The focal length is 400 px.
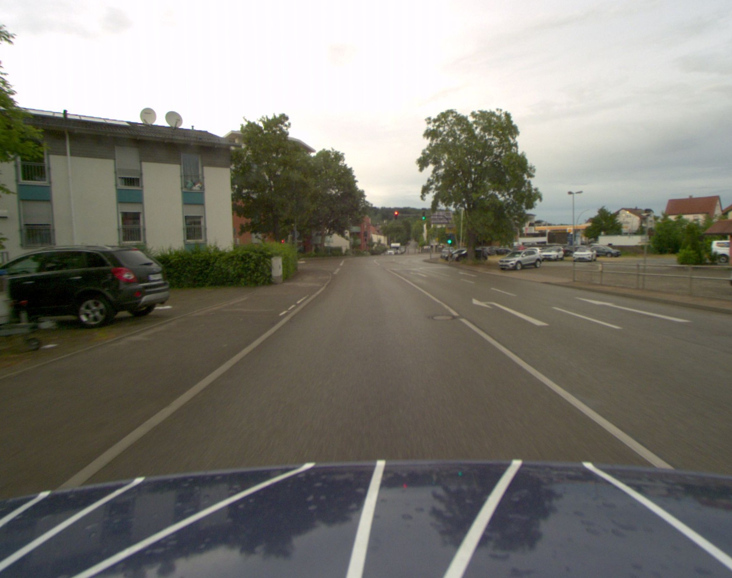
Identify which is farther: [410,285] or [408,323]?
[410,285]

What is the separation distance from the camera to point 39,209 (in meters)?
18.8

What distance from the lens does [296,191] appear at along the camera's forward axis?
2891cm

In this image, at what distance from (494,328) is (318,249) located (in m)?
54.2

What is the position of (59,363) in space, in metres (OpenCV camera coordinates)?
(-4.58, 1.09, 6.33)

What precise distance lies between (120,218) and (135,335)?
15.5m

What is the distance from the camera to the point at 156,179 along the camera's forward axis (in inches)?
867

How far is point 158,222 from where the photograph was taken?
22.3 metres

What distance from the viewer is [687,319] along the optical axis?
9.02m

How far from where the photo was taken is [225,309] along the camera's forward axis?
473 inches

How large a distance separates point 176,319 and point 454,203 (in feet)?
115

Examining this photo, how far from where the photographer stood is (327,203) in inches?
2226

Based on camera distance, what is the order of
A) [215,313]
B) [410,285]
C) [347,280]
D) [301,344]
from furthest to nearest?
[347,280]
[410,285]
[215,313]
[301,344]

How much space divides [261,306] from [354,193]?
47158mm

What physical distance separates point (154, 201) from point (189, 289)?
635 centimetres

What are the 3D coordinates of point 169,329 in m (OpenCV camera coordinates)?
(-4.08, 0.84, 8.67)

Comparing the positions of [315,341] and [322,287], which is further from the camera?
[322,287]

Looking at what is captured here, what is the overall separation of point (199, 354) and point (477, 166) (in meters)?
37.1

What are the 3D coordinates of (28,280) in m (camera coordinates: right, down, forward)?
(-6.77, -0.20, 8.40)

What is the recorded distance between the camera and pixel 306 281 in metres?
20.8

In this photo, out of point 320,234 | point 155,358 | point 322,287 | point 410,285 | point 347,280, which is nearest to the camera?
point 155,358

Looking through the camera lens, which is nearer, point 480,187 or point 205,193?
point 205,193

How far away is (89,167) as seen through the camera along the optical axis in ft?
64.3
